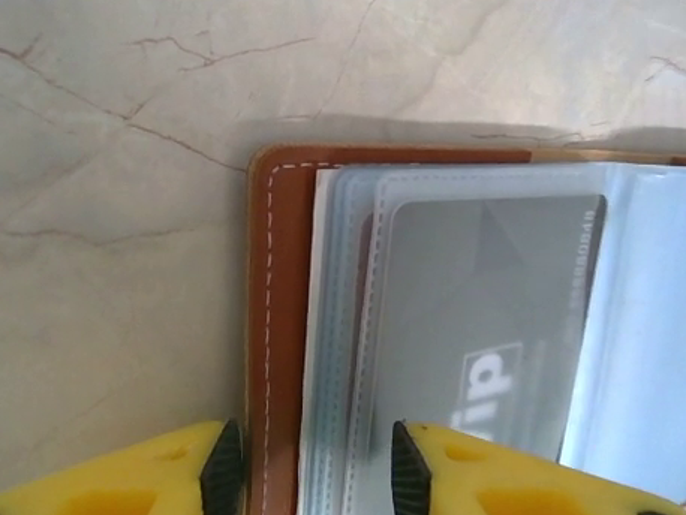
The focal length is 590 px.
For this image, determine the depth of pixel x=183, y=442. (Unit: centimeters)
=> Approximately 8.1 centimeters.
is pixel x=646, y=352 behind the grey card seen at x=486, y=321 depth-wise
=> Yes.
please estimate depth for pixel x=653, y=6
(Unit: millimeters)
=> Approximately 128 millimeters.
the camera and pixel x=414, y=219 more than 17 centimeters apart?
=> No.
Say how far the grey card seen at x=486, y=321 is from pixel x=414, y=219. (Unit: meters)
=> Approximately 0.027 meters.
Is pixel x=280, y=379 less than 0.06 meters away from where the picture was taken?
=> No.
